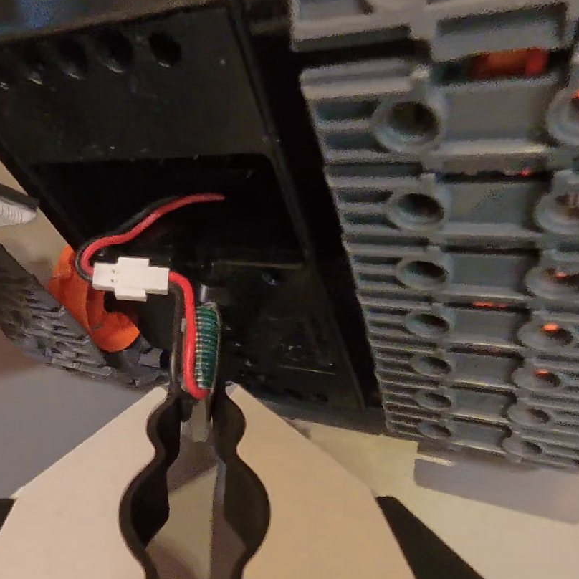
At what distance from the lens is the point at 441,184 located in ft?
0.244

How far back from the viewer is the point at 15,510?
7.9 centimetres

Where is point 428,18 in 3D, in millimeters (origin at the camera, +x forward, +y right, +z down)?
(60, 11, -22)

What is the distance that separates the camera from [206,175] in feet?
0.360

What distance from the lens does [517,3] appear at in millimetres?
57

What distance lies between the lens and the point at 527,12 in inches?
2.29

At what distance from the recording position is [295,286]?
11.2 cm

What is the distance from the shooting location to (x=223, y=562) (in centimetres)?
15.5

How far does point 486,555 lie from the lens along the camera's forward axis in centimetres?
13.9

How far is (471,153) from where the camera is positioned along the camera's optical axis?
0.068m
